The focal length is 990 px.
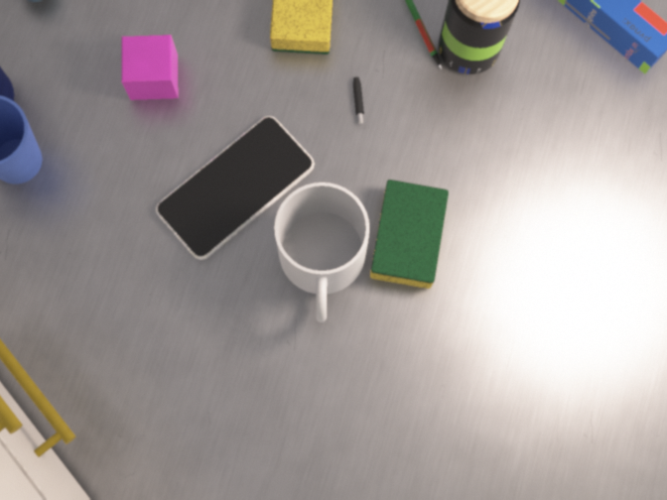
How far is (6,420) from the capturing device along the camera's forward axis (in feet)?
2.359

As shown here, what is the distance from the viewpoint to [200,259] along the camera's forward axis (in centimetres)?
100.3

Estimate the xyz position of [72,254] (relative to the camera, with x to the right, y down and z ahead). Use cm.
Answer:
(-26.4, 0.5, 100.6)

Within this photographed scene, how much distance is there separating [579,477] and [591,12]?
1.591ft

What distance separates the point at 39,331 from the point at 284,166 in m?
0.297

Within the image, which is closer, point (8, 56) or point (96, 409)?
point (96, 409)

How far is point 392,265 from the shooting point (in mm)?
973

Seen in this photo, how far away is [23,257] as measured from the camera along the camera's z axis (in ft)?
3.297

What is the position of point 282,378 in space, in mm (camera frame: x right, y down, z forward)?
(-51, 127, 978)

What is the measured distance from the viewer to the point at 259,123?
40.67 inches

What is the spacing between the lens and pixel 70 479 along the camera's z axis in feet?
3.025

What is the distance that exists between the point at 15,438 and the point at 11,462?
0.071 metres

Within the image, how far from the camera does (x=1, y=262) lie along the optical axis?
1004mm

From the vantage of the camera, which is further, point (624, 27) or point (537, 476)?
point (624, 27)

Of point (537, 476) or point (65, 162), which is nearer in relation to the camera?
point (537, 476)

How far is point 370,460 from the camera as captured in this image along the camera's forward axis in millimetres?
960

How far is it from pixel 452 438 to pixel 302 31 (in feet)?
1.458

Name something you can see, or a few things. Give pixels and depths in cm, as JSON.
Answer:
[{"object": "sponge", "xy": [409, 234], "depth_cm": 98.0}, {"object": "block", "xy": [149, 66], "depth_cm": 100.2}, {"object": "phone", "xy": [234, 187], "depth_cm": 101.6}]
